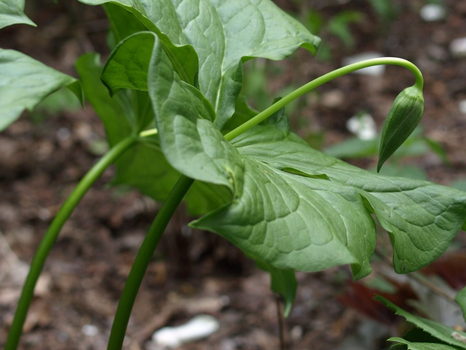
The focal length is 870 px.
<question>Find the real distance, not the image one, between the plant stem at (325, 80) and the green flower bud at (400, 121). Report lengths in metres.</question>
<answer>Looks like 0.044 m.</answer>
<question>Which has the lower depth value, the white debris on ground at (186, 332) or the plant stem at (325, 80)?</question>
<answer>The plant stem is nearer the lens.</answer>
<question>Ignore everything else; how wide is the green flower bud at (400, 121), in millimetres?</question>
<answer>I'd put it at 13 mm.</answer>
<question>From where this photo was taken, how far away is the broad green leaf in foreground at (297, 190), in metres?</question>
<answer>0.326 m from the camera.</answer>
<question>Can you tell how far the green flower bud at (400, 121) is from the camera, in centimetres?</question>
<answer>Estimated at 36.6 cm.</answer>
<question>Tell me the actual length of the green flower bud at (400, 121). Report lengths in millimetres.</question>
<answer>About 39 mm.</answer>
